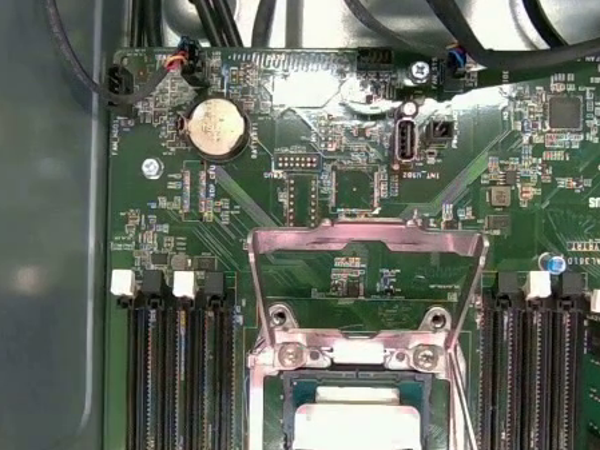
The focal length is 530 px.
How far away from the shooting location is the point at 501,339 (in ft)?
0.586

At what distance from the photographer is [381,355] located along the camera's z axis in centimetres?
17.5

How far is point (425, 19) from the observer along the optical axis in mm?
203

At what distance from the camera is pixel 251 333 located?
187 millimetres

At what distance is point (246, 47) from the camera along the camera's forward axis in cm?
20.8

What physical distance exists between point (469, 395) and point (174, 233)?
119mm

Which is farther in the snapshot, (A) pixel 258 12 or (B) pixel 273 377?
(A) pixel 258 12

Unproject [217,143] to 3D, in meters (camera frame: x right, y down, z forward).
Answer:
(-0.028, -0.028, 0.186)

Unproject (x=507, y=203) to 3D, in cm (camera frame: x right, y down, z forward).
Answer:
(7.3, -0.7, 18.2)

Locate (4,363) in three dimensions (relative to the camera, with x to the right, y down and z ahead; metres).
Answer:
(-0.077, 0.036, 0.139)

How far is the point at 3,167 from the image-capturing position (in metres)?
0.138

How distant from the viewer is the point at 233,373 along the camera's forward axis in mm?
186

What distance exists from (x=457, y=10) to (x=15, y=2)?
0.118m

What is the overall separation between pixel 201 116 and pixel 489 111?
0.333ft

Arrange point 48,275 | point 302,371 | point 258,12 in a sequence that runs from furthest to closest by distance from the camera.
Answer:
point 258,12, point 302,371, point 48,275

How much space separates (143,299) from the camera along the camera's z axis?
18.2 centimetres

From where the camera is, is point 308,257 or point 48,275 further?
point 308,257

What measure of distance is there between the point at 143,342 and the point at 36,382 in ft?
0.129

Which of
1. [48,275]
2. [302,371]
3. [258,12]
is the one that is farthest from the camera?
[258,12]

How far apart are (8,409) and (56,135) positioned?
8.0 cm

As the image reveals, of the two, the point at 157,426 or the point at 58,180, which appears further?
the point at 157,426

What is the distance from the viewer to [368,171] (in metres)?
0.188

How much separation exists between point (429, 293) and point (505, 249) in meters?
0.031
